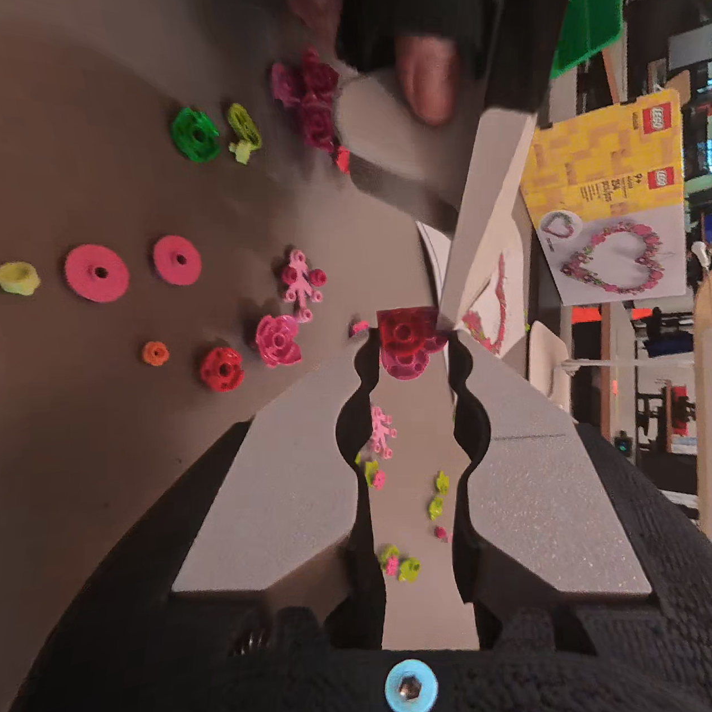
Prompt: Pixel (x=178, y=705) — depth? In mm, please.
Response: 50 millimeters

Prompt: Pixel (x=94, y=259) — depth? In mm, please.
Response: 139 millimeters

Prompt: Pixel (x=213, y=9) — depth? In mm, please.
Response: 178 millimeters

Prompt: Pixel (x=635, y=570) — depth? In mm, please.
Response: 60 millimeters

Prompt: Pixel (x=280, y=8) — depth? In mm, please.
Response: 203 millimeters

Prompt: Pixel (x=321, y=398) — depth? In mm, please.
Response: 104 millimeters

